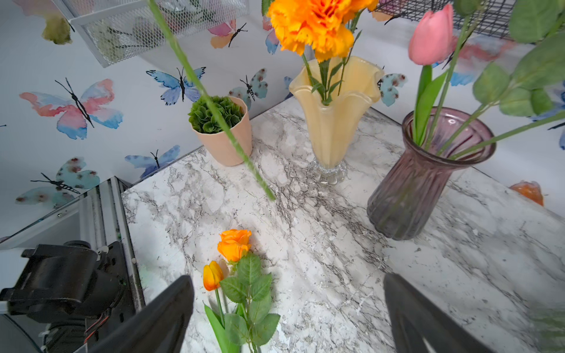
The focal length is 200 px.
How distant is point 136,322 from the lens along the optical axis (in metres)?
0.066

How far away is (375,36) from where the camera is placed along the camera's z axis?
518 millimetres

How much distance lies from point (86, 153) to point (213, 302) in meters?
0.462

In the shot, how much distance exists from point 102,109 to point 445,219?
78.0cm

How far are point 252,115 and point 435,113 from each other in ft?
1.858

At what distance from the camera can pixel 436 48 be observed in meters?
0.182

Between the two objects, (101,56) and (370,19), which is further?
(370,19)

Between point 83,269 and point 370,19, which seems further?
point 370,19

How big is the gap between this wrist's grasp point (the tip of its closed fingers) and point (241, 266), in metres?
0.289

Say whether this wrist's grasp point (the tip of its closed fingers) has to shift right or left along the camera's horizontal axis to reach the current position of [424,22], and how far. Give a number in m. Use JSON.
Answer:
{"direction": "right", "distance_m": 0.128}

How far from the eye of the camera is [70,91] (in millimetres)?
411

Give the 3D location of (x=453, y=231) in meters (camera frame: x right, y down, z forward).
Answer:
(0.327, 0.100, 0.380)

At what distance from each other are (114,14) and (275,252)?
424 millimetres

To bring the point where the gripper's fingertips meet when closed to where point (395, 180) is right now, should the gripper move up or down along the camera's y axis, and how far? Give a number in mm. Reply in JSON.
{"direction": "up", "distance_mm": 43}

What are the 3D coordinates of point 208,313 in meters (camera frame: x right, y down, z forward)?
(-0.126, 0.216, 0.329)

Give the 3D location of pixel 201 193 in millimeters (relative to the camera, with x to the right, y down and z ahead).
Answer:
(-204, 42, 489)

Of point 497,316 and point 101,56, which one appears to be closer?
point 101,56

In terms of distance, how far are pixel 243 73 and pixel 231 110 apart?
203 mm

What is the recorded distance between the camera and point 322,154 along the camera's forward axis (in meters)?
0.404

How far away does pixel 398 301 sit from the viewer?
3.44 inches

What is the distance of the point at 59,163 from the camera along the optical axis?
18.08 inches

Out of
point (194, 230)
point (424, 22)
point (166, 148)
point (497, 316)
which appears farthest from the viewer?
point (166, 148)

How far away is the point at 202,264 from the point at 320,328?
0.793 feet

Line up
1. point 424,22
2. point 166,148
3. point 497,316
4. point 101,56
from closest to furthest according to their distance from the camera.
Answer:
point 424,22 < point 101,56 < point 497,316 < point 166,148

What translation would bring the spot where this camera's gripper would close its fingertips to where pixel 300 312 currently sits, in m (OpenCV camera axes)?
(0.026, 0.163, 0.235)

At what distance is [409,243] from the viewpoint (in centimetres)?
37.5

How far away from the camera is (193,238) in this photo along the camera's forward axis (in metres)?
0.424
